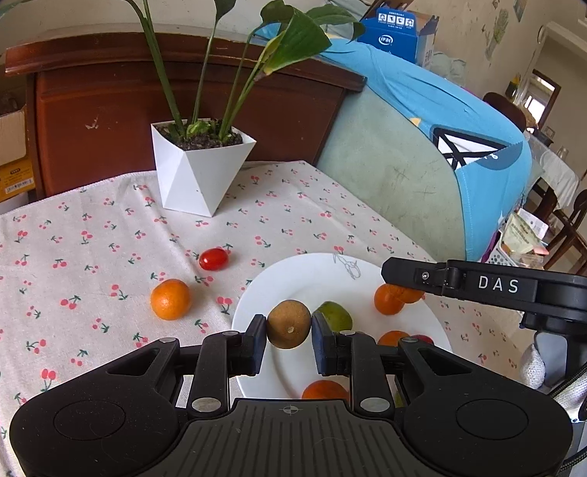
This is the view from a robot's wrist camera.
- the table at (98, 232)–the white plate at (290, 278) distance: 192 mm
- camera range to the table at (98, 232): 233 mm
- depth separation the brown fruit at (289, 323) to the white plate at (290, 278): 112 mm
- depth at the cherry tomato at (213, 258): 240 mm
- spatial distance the cherry tomato at (213, 258) to the brown fruit at (289, 323): 123 mm
- Distance (the surface at (76, 142), the surface at (255, 339)): 279 mm
- the surface at (500, 283) distance from viewpoint: 104 mm
- depth reading for the surface at (85, 70): 181 mm
